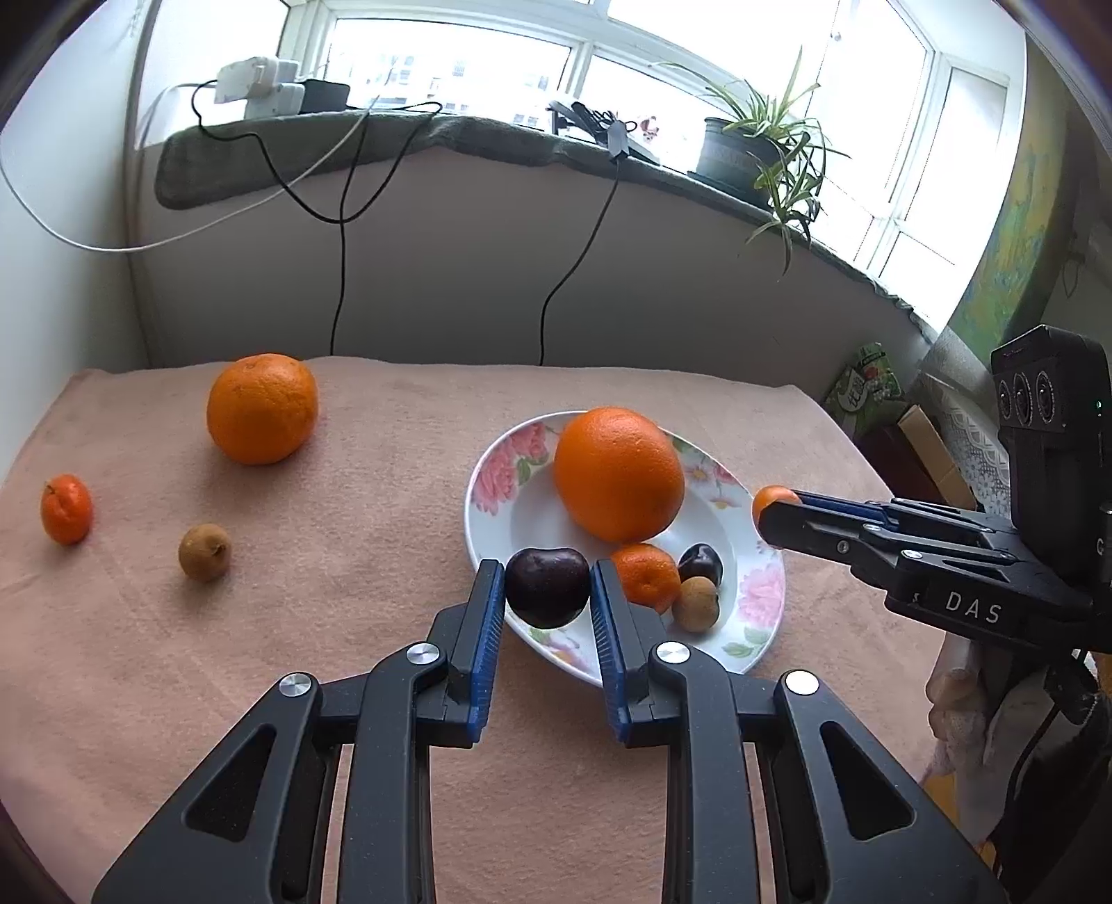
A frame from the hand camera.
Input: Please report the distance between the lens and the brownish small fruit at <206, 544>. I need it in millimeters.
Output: Roughly 147 mm from the viewpoint.
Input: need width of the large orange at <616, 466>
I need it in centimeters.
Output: Around 6.1 cm, I'd say.
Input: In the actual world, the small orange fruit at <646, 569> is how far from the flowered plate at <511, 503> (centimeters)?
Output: Around 7.6 cm, point to point.
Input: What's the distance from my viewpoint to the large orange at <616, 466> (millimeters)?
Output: It's roughly 197 mm from the lens.
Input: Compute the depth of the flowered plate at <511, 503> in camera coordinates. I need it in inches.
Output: Looks like 8.6 in.
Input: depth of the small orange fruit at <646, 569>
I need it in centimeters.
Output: 18.4 cm, roughly.
